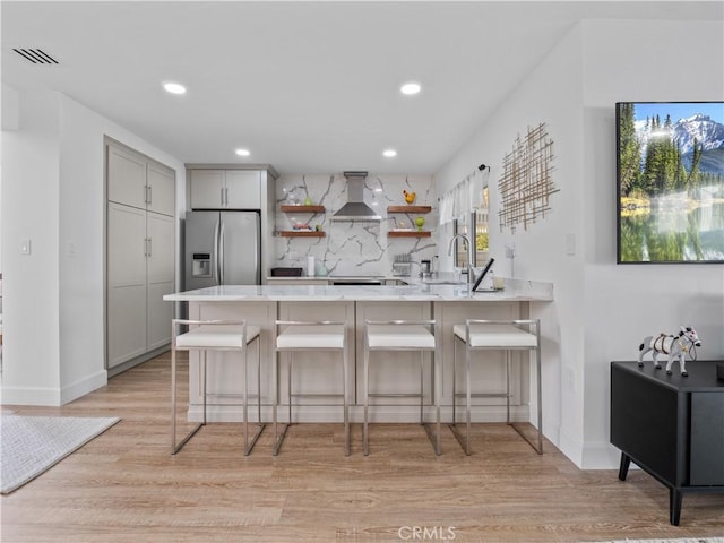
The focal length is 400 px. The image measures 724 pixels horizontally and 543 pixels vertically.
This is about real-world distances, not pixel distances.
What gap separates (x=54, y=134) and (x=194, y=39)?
166 cm

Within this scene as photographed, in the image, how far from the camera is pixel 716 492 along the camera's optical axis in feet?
5.45

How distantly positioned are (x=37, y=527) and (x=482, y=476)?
2044 mm

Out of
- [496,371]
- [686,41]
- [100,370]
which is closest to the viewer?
[686,41]

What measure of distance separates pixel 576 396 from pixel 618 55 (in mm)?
1873

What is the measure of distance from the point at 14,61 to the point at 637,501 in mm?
4479

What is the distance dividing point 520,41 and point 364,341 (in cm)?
202

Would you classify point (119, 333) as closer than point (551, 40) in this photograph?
No

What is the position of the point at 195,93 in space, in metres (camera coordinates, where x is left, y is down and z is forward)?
(1.30, -1.39, 3.08)

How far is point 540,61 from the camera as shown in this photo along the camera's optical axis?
2.58 m

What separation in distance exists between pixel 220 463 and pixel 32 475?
0.93 meters

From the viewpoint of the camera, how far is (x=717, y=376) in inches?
70.3

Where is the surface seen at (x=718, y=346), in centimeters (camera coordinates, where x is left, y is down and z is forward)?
(-193, 41, 213)

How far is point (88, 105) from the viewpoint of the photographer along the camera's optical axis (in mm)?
3371

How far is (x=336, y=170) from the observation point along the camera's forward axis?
5.58 m

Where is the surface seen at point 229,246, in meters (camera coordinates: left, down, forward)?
(1.75, -0.33, 5.20)

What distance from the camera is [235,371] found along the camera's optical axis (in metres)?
2.82

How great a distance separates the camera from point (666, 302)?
2131 mm

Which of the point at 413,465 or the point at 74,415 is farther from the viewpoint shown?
the point at 74,415

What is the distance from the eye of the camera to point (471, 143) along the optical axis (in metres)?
4.11

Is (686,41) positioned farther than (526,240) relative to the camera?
No

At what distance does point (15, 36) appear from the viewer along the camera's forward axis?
234 cm

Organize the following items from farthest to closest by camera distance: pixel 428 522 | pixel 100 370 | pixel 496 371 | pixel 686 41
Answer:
1. pixel 100 370
2. pixel 496 371
3. pixel 686 41
4. pixel 428 522
